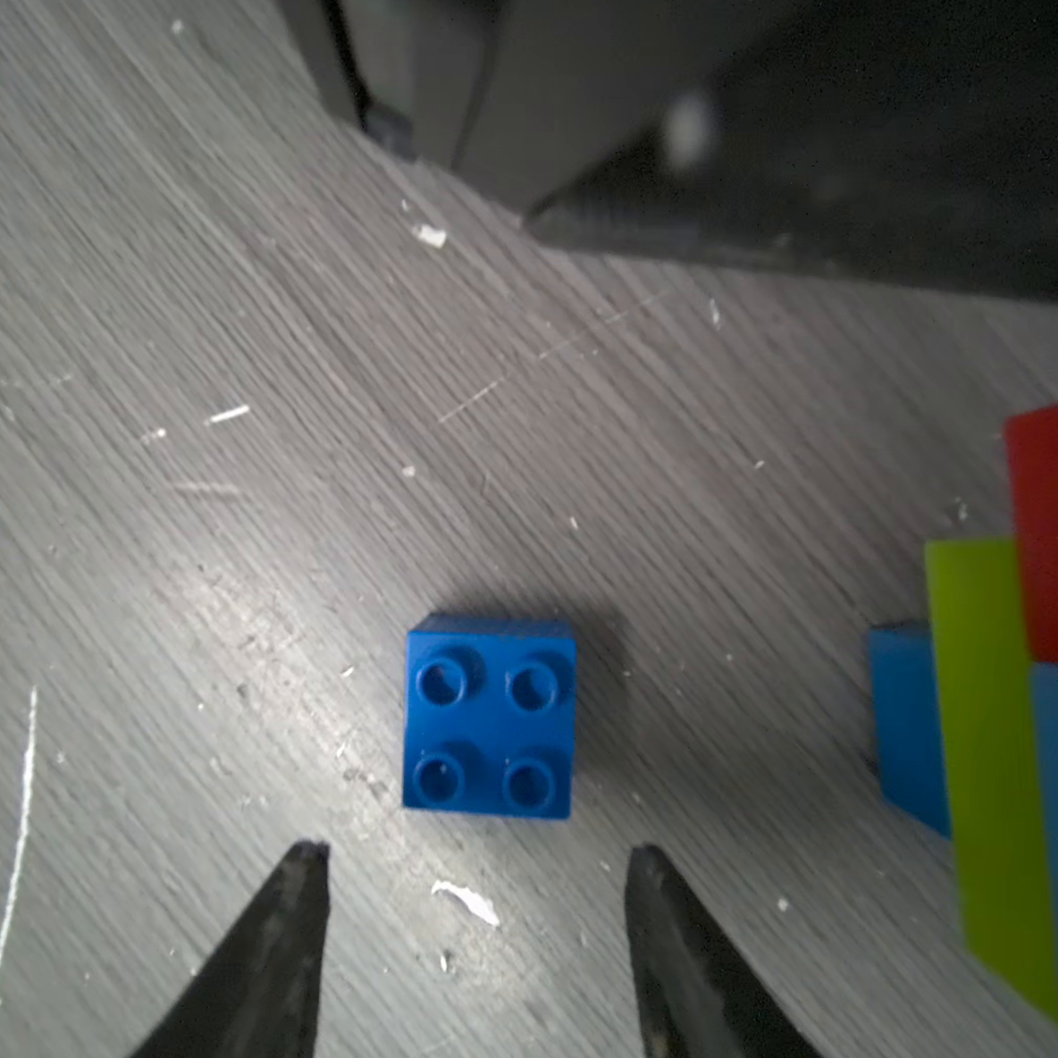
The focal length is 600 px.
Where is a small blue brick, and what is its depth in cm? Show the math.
Position in the image: (492, 698)
Edges: (406, 713), (573, 720)
Span in pixels = sqrt((573 - 406)**2 + (720 - 713)**2) = 167 px
Actual span ~ 3.0 cm
Depth = focal length * actual span / span in pixels = 600 * 3.0 / 167 = 10.8 cm
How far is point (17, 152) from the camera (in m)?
0.133
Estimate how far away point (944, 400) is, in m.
0.118
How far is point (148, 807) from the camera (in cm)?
13.4
